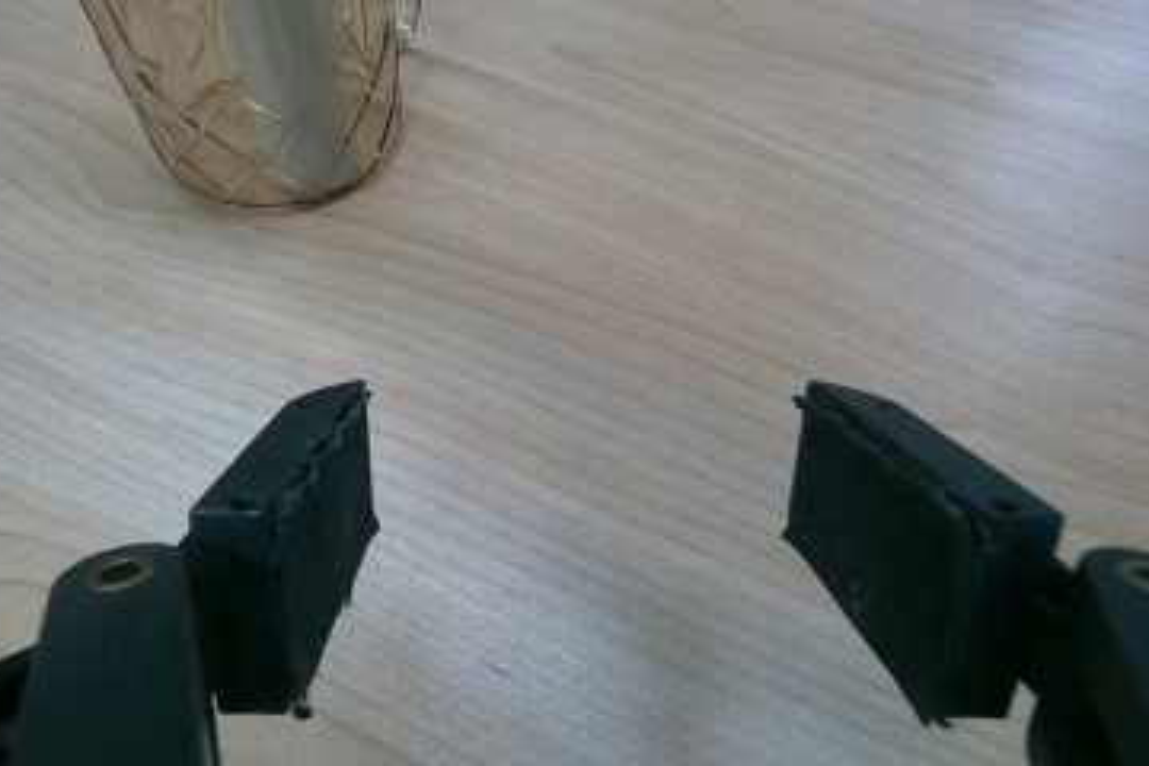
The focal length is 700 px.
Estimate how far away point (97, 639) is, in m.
0.06
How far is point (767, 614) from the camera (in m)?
0.14
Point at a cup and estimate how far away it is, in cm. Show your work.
Location: (263, 97)
Edge pixels: (132, 105), (400, 105)
Span in the image = 400 - 132 = 268 px
Real span ~ 6.8 cm
Depth = focal length * real span / span in the image = 700 * 6.8 / 268 = 17.8 cm
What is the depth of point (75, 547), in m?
0.14
